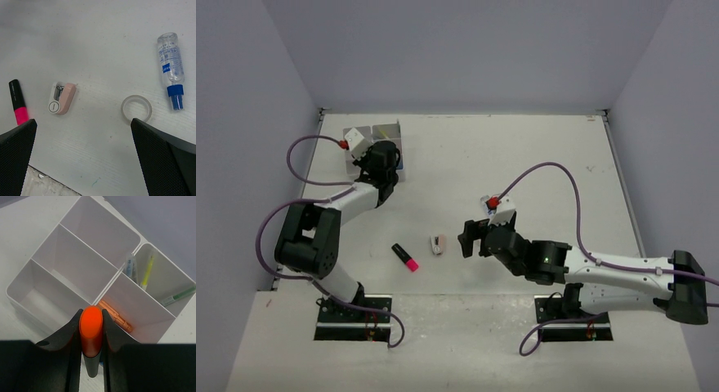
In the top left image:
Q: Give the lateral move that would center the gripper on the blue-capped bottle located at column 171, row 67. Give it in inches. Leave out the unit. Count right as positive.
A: +5.4
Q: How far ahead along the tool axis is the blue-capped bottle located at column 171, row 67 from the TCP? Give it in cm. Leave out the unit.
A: 12.1
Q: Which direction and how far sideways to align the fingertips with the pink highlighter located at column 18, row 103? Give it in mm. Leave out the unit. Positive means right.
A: -141
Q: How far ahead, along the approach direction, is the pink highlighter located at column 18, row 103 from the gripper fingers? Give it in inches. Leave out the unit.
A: 5.2
